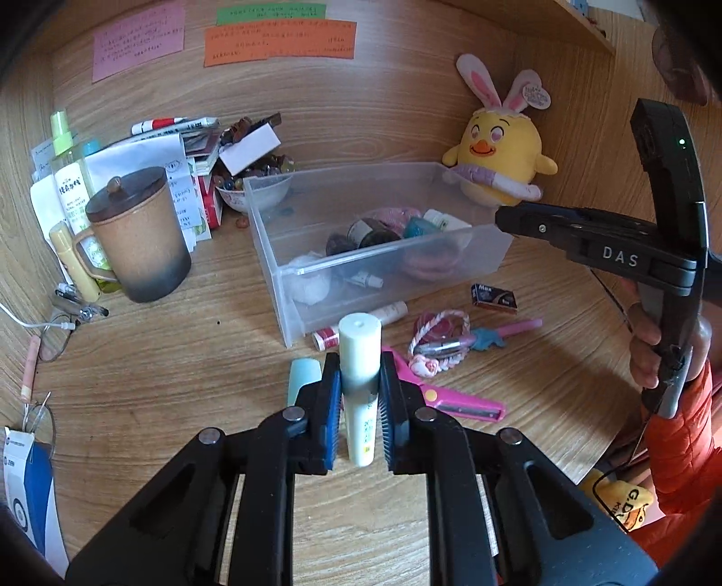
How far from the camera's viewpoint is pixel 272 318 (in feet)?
0.754

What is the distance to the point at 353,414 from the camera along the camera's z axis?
11.8cm

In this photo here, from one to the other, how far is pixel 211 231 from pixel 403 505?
354 mm

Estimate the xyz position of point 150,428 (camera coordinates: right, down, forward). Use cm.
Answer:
(-15.6, 10.2, 14.2)

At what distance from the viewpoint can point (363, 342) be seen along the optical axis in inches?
3.79

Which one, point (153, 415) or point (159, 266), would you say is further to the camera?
point (159, 266)

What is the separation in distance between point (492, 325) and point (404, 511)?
0.600 ft

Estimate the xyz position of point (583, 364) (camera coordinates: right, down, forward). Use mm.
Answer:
(229, 76, 211)

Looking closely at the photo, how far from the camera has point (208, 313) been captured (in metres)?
0.226

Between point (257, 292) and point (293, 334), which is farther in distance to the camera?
point (257, 292)

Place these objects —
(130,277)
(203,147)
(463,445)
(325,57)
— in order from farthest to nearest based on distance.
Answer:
1. (325,57)
2. (203,147)
3. (130,277)
4. (463,445)

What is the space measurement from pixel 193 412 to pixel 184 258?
160mm

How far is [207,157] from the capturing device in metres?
0.249

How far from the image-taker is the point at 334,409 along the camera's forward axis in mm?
84

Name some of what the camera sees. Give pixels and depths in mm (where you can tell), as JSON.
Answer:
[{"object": "pale white tube", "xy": [359, 342], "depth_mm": 96}, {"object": "wooden desk", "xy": [180, 360], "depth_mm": 188}, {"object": "lidded brown mug", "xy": [139, 238], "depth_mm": 179}, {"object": "yellow plush chick", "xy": [501, 149], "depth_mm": 338}, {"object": "clear plastic bin", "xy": [270, 252]}]

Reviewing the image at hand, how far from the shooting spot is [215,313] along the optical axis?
0.227 meters

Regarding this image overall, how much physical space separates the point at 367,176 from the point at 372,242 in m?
0.126

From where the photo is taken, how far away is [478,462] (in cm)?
6.3
